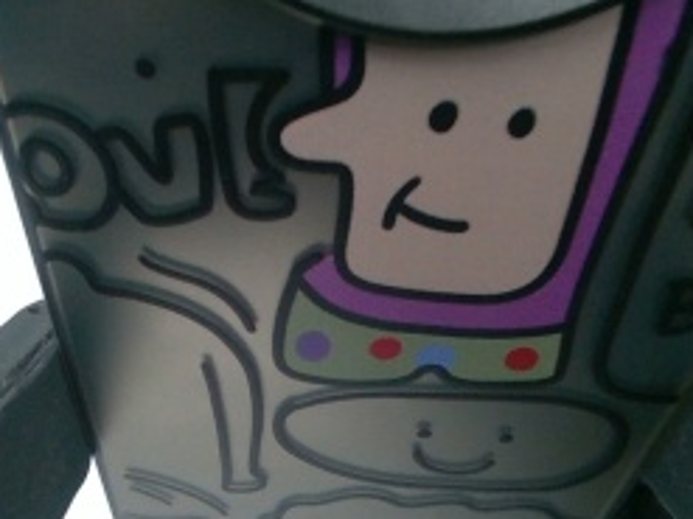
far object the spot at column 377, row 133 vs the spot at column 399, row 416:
The spot at column 399, row 416.
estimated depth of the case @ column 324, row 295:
6.0cm.
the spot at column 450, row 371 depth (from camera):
6.7cm.
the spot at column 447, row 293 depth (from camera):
6.0cm.
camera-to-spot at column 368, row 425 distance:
7.3cm.
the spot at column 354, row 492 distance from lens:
8.2cm.
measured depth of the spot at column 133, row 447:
7.7cm.
